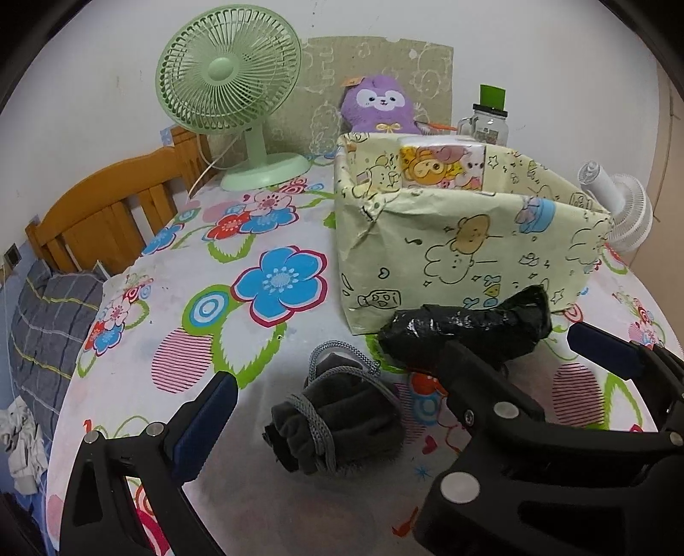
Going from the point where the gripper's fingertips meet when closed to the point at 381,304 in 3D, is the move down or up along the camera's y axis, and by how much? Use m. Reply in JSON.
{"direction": "up", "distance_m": 0.031}

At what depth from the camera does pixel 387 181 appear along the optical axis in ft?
0.780

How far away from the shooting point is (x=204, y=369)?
16.0 centimetres

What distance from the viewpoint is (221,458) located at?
0.117 metres

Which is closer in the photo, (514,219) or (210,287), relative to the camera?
(514,219)

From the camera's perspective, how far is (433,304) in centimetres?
14.0

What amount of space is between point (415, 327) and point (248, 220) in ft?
0.872

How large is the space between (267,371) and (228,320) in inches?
2.39

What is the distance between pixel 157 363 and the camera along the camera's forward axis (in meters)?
0.162

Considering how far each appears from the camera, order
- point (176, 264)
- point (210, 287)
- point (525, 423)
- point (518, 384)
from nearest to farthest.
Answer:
point (525, 423)
point (518, 384)
point (210, 287)
point (176, 264)

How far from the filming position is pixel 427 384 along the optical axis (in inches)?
5.78

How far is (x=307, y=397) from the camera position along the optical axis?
4.43 inches

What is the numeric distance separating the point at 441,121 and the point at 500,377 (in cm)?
62.9

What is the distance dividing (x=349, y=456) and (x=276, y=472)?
0.050 m

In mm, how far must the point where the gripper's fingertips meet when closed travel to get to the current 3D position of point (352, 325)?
41

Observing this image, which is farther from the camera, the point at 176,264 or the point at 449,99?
the point at 449,99

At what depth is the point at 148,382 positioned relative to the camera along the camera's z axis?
150 millimetres

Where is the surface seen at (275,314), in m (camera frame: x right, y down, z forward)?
(-0.052, 0.012, 0.194)

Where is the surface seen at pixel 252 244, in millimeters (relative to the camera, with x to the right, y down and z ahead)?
(-98, -57, 265)

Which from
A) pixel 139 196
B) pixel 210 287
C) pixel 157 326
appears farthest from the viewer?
pixel 139 196

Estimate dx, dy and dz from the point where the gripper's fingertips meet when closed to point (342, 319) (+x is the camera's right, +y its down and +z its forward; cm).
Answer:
(-0.2, -2.0, 5.7)

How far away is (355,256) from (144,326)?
0.206m

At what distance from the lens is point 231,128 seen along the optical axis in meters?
0.308

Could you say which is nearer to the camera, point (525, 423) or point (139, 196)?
point (525, 423)

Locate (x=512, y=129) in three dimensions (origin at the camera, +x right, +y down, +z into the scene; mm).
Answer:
(438, -441, 477)

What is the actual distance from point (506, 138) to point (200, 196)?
23.81 inches

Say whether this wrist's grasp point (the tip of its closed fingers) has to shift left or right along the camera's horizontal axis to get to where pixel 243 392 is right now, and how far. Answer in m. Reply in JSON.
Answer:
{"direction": "left", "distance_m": 0.063}
